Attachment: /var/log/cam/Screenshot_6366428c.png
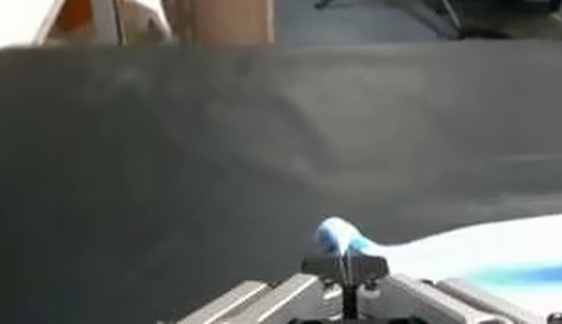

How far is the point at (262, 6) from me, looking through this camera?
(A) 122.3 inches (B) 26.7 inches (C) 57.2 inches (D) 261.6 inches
C
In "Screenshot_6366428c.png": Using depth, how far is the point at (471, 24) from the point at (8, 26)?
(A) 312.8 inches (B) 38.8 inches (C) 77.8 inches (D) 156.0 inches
C
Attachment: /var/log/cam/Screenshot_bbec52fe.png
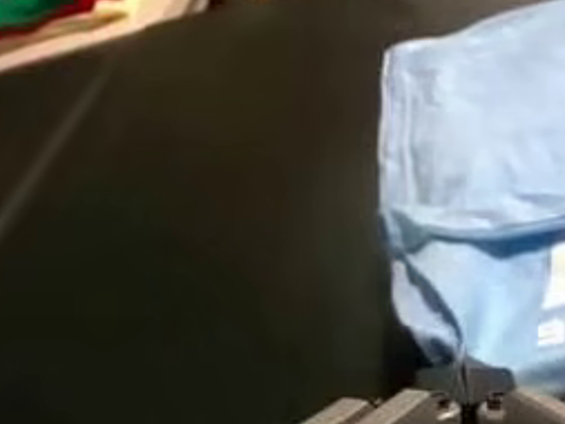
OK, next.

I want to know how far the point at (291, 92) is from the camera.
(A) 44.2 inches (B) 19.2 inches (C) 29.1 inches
B
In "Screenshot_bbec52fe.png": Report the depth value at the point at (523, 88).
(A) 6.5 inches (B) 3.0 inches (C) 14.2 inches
C
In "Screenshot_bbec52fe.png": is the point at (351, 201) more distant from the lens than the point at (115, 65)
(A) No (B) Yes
A
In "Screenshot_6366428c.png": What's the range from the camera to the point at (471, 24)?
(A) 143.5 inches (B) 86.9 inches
B
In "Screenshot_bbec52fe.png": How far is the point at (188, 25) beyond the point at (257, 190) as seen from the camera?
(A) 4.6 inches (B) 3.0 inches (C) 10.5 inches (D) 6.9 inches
C
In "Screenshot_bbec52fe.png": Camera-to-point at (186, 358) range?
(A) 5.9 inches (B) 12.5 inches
B
